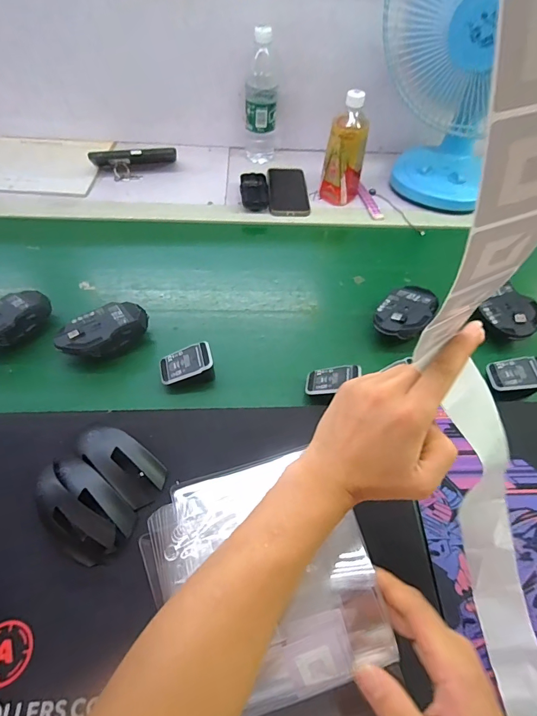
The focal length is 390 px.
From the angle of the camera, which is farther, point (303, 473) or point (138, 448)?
point (138, 448)

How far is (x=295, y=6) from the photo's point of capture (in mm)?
692

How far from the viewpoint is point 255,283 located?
63.5cm

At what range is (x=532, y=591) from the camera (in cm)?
39.2

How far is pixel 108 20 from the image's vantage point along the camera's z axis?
2.307ft

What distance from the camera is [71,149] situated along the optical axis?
821mm

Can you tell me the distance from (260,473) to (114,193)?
24.47 inches

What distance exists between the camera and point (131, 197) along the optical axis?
0.736 metres

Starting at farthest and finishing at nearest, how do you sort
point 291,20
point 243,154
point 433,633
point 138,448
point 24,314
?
1. point 243,154
2. point 291,20
3. point 24,314
4. point 138,448
5. point 433,633

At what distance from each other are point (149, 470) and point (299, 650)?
229 mm

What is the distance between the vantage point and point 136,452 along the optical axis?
42.7cm

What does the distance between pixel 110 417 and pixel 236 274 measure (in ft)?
1.024

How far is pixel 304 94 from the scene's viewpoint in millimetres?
798

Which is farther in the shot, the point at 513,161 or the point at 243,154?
the point at 243,154

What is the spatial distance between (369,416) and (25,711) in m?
0.383

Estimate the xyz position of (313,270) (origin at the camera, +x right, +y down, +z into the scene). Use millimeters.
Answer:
(77, -149, 669)

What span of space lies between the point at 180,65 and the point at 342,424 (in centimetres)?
80.5

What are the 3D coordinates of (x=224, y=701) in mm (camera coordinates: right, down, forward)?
(-27, 209, 239)

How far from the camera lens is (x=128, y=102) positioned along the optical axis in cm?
79.8

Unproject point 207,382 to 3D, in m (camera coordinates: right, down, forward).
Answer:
(-0.081, 0.033, 0.521)

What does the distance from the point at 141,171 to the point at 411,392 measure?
0.746 meters

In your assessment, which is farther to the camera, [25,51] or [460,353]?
[25,51]

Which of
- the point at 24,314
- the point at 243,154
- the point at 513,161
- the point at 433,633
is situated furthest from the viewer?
the point at 243,154
